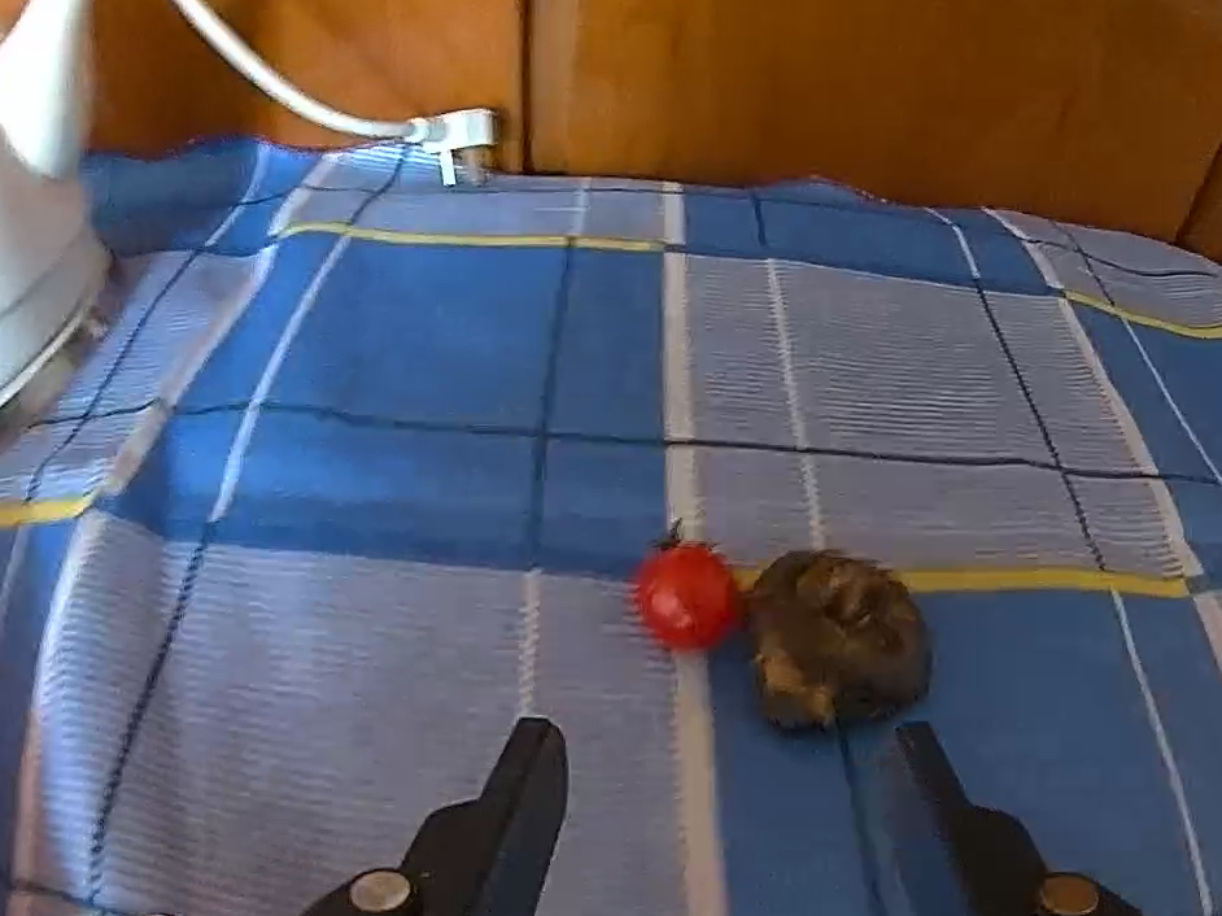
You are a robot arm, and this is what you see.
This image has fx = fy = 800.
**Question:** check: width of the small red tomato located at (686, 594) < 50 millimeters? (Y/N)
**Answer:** Y

